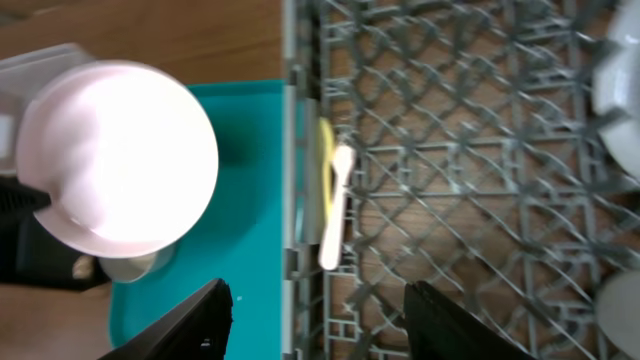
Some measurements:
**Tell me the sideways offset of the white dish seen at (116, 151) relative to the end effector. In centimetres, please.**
About 20.9 centimetres left, I think.

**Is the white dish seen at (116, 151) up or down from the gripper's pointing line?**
It's down.

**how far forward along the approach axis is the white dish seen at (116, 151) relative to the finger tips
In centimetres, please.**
Roughly 24.2 centimetres.

